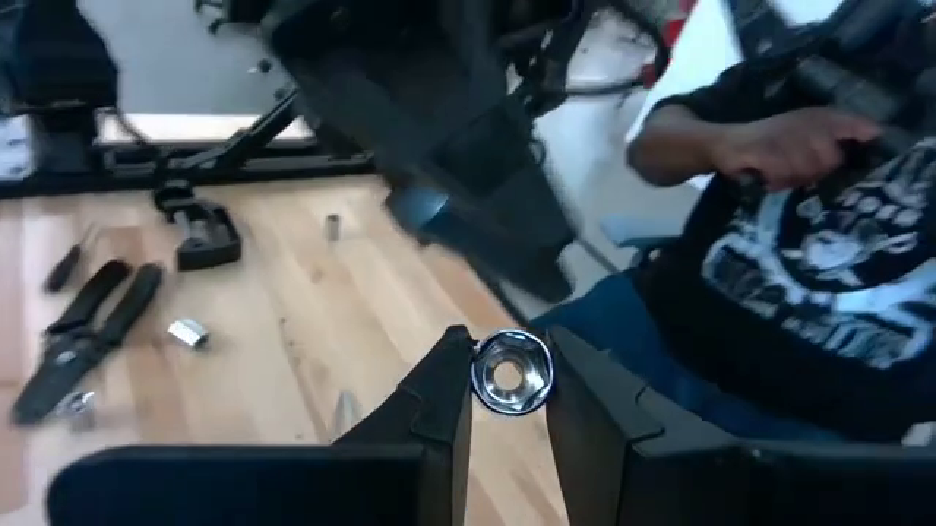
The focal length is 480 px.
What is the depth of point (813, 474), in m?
0.035
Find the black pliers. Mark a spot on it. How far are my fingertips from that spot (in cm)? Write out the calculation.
Where the fingertips would meet: at (515, 349), depth ≈ 11.0 cm
Black pliers: at (79, 345), depth ≈ 35.3 cm
Forward = object depth − fingertip depth = 35.3 − 11.0 = 24.3 cm
Right of the fingertips ≈ -30.5 cm
Down from the fingertips ≈ 4.0 cm
Total distance = √(forward² + right² + down²) = √(24.3² + (-30.5)² + 4.0²) = 39.2 cm
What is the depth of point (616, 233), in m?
1.001
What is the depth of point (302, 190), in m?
0.596
